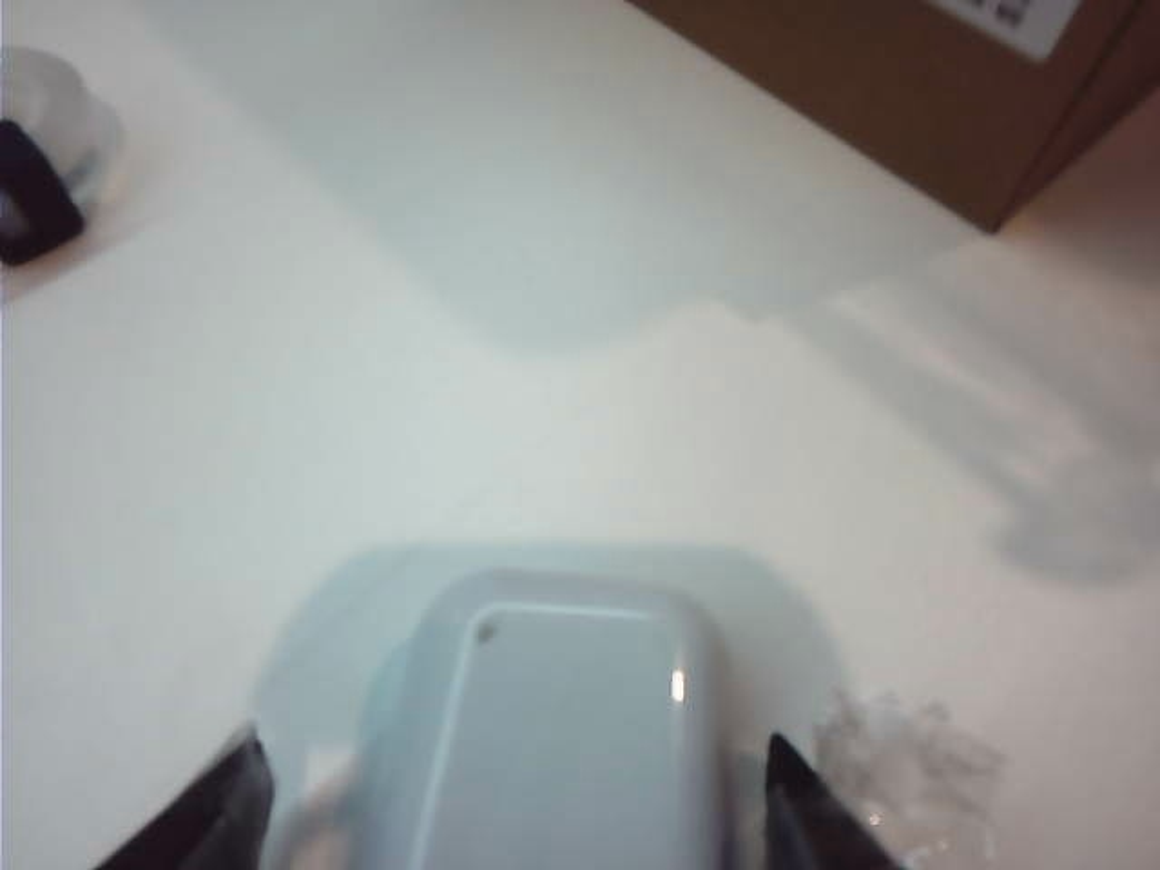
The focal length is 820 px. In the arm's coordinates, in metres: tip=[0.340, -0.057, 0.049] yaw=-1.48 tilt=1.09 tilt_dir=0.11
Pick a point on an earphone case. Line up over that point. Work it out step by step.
Earphone case: at (553, 734)
Where the gripper would land: (515, 769)
Error right in the image: about 0.004 m
Error up in the image: about 0.005 m
Image right, in the arm's axes = (cos(yaw), sin(yaw)) = (cos(-1.48), sin(-1.48)) = (0.091, -0.996)
Image up, in the arm's axes = (-sin(yaw), cos(yaw)) = (0.996, 0.091)
Move = error right * image right + error up * image up = 0.004 * (0.091, -0.996) + 0.005 * (0.996, 0.091) = (0.005, -0.004) m
Goal = tip + move = (0.340, -0.057) + (0.005, -0.004) = (0.345, -0.061) m
Distance to move = sqrt(0.005^2 + (-0.004)^2) = 0.006 m
Already lined up (within 0.02 m)? 0.006 < 0.02, so yes
